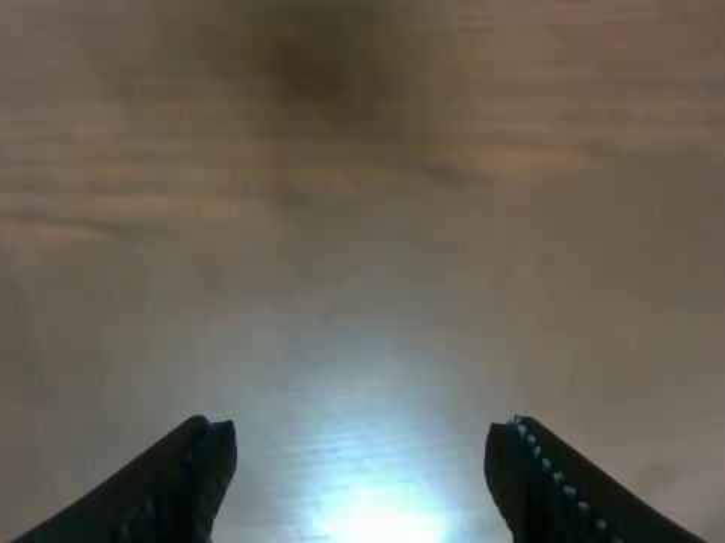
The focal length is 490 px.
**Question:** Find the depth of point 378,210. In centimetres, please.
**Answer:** 26.1 cm

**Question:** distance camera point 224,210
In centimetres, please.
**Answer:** 25.5 cm

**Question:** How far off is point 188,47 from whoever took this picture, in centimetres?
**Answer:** 25.1 cm

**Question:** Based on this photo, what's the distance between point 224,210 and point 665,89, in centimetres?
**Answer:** 25.2 cm

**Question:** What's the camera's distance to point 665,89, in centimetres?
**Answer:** 27.2 cm

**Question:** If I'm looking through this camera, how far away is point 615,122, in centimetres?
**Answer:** 27.0 cm

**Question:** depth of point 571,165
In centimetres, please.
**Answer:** 26.9 cm

